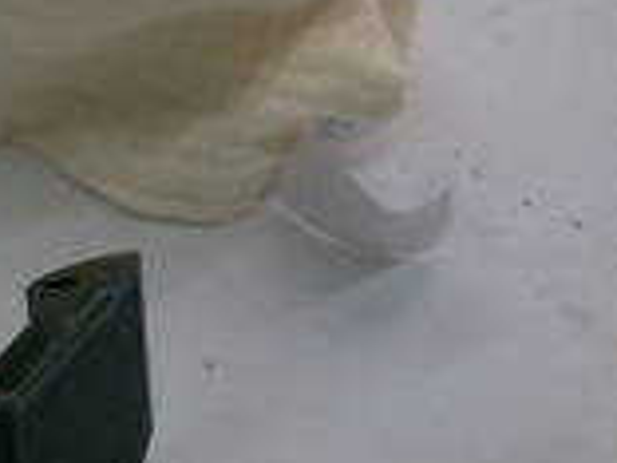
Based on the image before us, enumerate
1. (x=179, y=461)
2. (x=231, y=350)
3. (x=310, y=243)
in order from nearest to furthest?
(x=179, y=461) → (x=231, y=350) → (x=310, y=243)

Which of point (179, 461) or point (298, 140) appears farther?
point (298, 140)

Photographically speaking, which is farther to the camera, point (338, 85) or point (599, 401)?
point (338, 85)

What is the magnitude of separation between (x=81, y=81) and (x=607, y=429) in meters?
0.15

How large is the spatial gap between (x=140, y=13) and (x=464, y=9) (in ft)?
0.47

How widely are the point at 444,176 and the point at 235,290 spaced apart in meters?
0.06

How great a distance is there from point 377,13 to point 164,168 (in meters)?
0.07

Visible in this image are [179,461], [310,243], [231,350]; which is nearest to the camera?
[179,461]

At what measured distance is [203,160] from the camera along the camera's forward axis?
0.21 m

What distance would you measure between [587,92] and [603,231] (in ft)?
0.20

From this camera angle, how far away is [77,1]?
19.4 centimetres

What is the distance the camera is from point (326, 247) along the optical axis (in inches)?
8.61

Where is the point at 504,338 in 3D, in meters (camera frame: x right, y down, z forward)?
(0.046, 0.025, 0.200)

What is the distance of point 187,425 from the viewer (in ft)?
0.59

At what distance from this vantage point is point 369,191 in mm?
210

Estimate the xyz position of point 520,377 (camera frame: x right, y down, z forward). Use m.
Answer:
(0.048, 0.033, 0.192)

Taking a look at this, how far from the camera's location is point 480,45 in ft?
0.94

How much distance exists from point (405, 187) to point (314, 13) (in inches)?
1.90

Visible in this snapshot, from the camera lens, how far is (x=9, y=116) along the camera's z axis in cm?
22.8

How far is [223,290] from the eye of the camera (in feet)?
0.68

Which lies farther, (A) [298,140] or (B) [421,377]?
(A) [298,140]

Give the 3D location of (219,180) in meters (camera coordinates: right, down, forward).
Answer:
(-0.022, -0.013, 0.215)

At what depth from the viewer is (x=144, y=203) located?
22.2 cm
